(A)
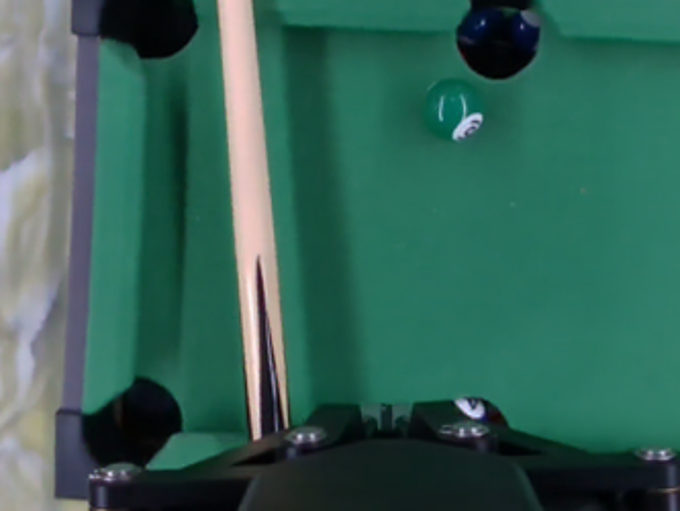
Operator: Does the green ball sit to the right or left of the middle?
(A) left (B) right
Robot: (B)
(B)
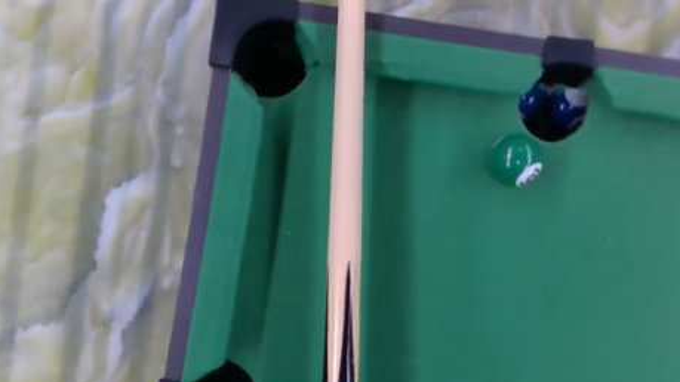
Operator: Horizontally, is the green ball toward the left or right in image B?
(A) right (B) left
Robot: (A)
